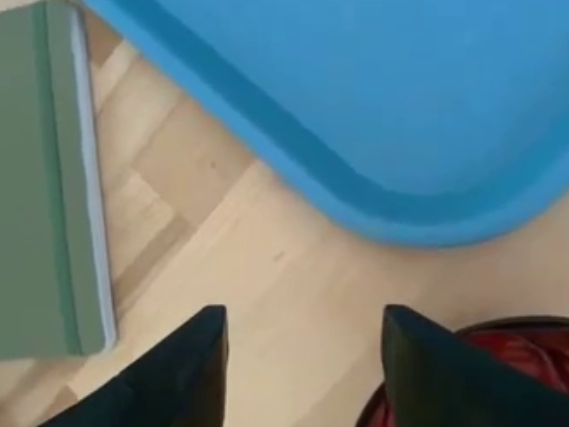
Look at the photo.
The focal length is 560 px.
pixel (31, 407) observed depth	286 millimetres.
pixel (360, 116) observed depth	256 millimetres.
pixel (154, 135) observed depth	275 millimetres.
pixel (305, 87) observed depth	262 millimetres.
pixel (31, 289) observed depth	284 millimetres.
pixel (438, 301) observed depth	241 millimetres.
